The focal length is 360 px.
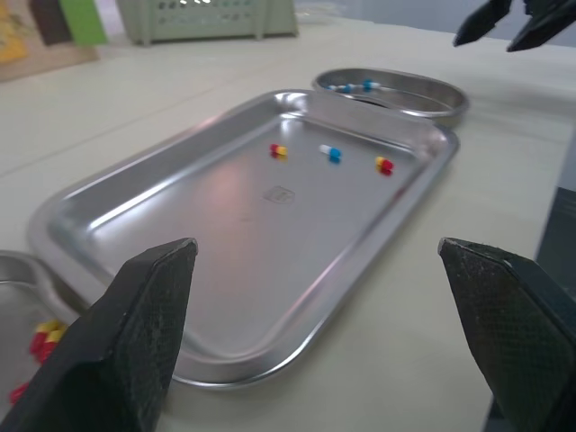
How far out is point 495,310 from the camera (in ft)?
0.25

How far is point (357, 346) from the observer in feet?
0.58

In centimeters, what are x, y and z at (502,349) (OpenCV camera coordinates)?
(4.4, 2.8, 7.4)

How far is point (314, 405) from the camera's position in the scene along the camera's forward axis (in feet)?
0.51

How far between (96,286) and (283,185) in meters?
0.16

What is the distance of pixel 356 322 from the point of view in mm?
189

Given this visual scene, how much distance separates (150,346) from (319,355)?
0.12 meters

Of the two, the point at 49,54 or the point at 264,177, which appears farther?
the point at 49,54

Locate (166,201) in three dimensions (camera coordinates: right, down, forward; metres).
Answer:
(-0.098, -0.011, 0.275)

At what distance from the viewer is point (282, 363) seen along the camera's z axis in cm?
15.0

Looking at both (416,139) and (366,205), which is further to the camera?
(416,139)

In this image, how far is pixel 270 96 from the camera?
39.0 cm

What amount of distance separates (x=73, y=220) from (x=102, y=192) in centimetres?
3.0

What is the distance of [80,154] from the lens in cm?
32.2

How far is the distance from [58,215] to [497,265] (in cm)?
25.3

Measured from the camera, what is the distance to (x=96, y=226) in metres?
0.25

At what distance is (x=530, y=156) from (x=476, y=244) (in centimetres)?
30.6

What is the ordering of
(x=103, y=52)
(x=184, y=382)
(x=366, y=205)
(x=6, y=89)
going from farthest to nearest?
(x=103, y=52) → (x=6, y=89) → (x=366, y=205) → (x=184, y=382)

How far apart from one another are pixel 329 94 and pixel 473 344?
33.5cm

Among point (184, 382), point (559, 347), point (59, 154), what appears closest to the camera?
point (559, 347)

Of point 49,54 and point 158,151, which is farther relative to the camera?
point 49,54

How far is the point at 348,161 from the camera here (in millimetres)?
326

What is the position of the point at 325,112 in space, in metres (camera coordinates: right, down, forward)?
(0.035, -0.109, 0.380)
